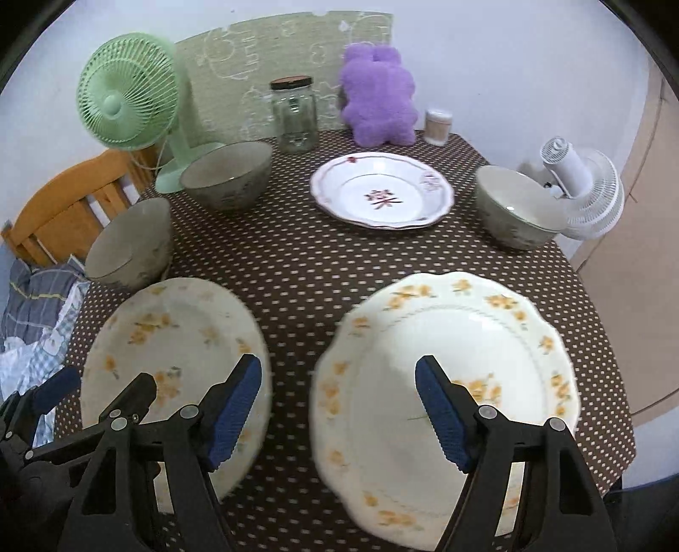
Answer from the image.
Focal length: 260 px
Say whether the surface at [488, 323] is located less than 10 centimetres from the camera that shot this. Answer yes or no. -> no
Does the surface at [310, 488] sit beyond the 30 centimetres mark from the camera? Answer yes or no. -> no
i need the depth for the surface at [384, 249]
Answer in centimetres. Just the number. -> 27.1
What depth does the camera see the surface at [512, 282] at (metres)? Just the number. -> 0.239
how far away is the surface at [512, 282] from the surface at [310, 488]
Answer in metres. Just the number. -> 0.274
